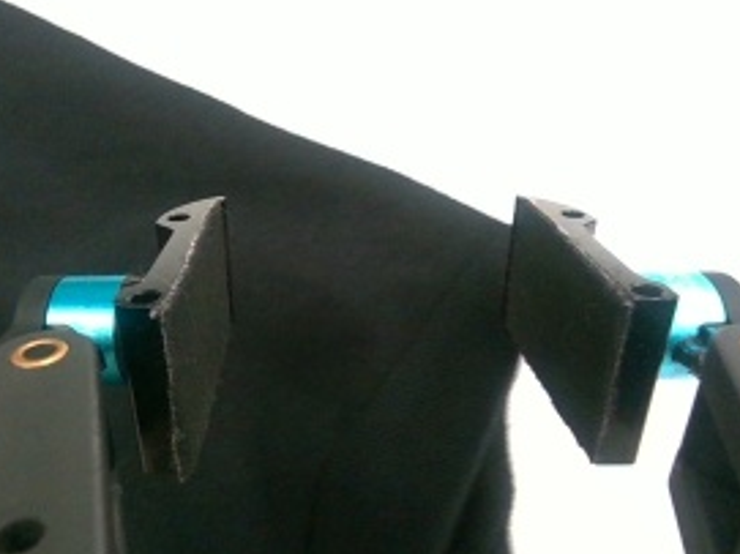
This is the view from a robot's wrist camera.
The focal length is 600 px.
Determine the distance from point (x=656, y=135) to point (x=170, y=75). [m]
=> 0.153 metres.
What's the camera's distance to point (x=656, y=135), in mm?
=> 173 millimetres.
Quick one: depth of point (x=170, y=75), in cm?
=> 19.8 centimetres.
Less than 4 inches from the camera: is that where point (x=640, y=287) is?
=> Yes.
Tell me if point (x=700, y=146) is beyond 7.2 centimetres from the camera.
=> Yes.
